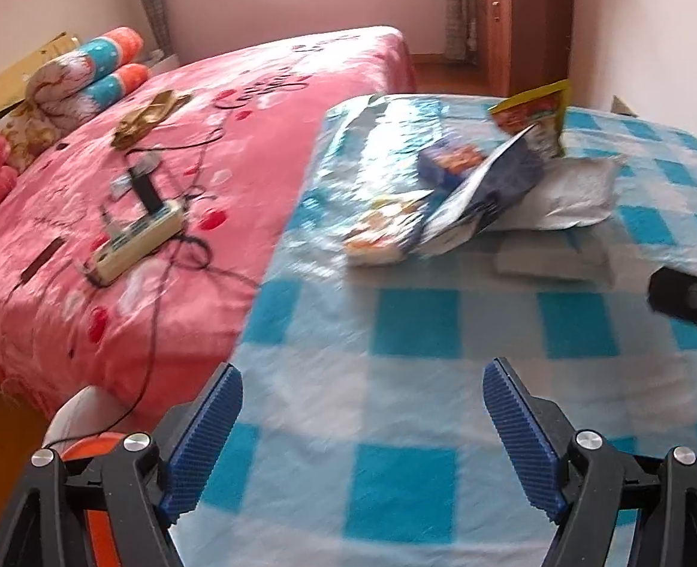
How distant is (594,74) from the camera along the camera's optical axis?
103.7 cm

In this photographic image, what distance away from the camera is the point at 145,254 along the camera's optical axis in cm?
50.4

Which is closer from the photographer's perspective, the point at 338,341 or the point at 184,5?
the point at 338,341

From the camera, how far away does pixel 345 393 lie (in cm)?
21.1

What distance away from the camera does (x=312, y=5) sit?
2081mm

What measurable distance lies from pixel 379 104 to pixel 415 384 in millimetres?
394

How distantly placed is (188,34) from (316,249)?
305.3 centimetres

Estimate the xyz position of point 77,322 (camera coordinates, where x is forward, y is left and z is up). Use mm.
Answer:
(442, 408, -63)

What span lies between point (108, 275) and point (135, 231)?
3.30 inches

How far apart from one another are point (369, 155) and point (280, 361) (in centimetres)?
24.8

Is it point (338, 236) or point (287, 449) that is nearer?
point (287, 449)

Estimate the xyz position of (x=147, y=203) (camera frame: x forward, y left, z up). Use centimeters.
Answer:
(53.0, 33.1, 12.8)

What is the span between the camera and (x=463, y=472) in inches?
6.70

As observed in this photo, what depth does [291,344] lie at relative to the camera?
237mm

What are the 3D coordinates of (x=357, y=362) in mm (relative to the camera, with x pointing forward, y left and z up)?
(223, -5, -49)

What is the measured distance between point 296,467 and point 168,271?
368 millimetres

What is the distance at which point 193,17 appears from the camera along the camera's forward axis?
2147 mm

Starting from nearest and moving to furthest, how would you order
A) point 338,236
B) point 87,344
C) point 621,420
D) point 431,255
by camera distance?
point 621,420 → point 431,255 → point 338,236 → point 87,344

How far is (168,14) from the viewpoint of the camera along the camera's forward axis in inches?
83.02

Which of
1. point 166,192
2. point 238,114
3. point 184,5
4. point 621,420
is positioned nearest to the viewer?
point 621,420

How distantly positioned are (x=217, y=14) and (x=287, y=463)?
10.095 ft

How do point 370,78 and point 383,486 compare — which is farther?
point 370,78

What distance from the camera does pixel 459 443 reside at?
0.595 feet
